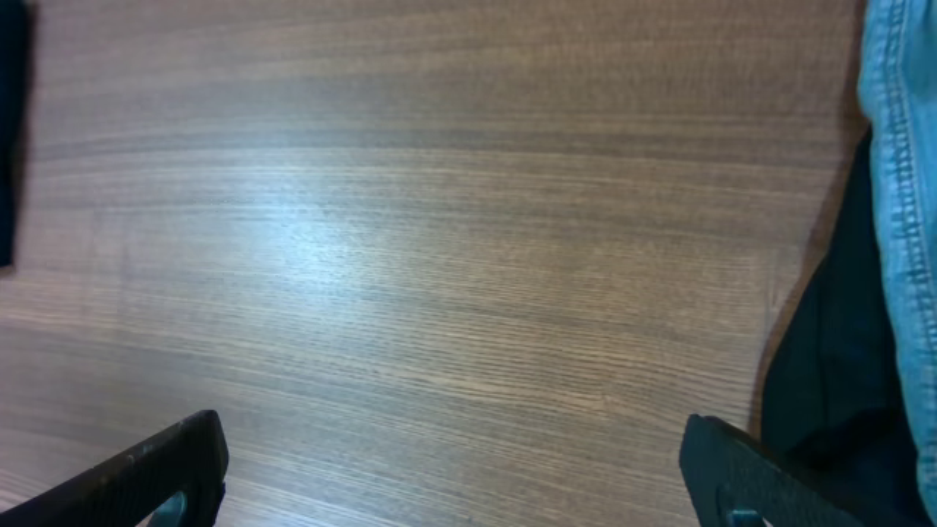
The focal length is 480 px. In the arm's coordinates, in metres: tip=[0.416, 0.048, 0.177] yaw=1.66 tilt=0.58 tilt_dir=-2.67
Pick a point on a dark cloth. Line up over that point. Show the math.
Dark cloth: pixel (835, 422)
Where the gripper would land: (541, 354)
Gap right in the picture ≈ 0.137 m
Gap up in the picture ≈ -0.026 m
Picture right, in the arm's axes = (cos(yaw), sin(yaw)) = (cos(1.66), sin(1.66)) = (-0.089, 0.996)
Picture up, in the arm's axes = (-sin(yaw), cos(yaw)) = (-0.996, -0.089)
Move = gap right × picture right + gap up × picture up = 0.137 × (-0.089, 0.996) + (-0.026) × (-0.996, -0.089) = (0.014, 0.139) m
Target = tip + move = (0.416, 0.048) + (0.014, 0.139) = (0.430, 0.187) m
Distance to move = √(0.014² + 0.139²) = 0.140 m
Already lined up (within 0.02 m)? 0.140 ≥ 0.02, so no
